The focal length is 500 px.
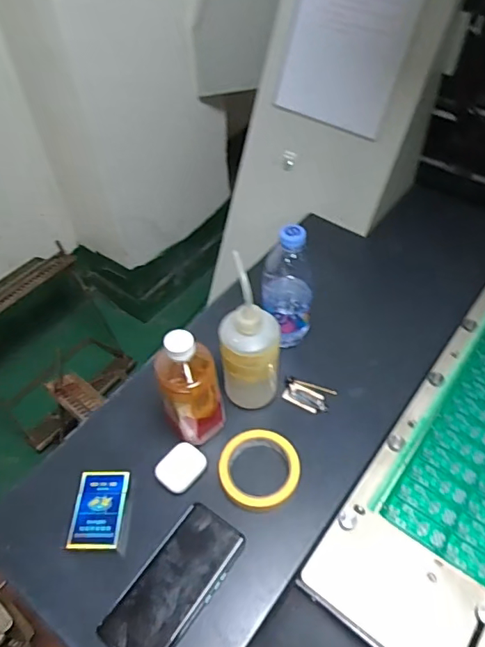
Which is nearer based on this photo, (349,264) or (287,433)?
(287,433)

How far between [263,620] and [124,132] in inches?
52.42

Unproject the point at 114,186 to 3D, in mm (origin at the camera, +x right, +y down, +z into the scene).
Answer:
(-382, -409, 1497)

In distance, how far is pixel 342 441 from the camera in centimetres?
65.1

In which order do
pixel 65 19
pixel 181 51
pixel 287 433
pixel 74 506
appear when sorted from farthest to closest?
pixel 181 51 → pixel 65 19 → pixel 287 433 → pixel 74 506

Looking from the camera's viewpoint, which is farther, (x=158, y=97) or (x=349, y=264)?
(x=158, y=97)

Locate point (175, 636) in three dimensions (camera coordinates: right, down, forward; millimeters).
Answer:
(-69, 326, 510)

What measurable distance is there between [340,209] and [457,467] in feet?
1.675

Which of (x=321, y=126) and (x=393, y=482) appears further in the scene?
(x=321, y=126)

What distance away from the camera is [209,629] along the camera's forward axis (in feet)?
1.708

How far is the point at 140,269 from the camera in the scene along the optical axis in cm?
170.0

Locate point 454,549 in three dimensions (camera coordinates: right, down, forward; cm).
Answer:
(23.7, 25.2, 54.6)

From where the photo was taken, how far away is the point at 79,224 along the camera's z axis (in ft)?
5.242

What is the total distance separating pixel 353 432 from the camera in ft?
2.163

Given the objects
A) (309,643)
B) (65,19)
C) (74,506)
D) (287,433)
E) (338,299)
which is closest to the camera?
(309,643)

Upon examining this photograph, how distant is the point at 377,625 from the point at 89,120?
1327 mm

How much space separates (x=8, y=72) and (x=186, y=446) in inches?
45.58

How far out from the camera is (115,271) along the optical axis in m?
1.696

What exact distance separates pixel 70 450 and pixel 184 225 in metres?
1.247

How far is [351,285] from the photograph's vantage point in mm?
852

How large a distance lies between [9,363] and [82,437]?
3.067 ft

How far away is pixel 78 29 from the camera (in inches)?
49.58

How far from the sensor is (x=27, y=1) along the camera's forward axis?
116.1 centimetres
